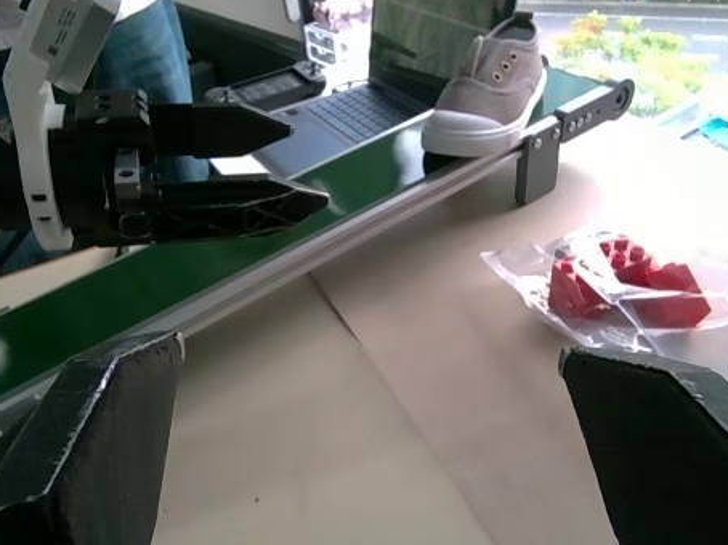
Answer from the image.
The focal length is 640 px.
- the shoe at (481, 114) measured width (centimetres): 6.3
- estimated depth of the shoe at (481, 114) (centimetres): 48.8
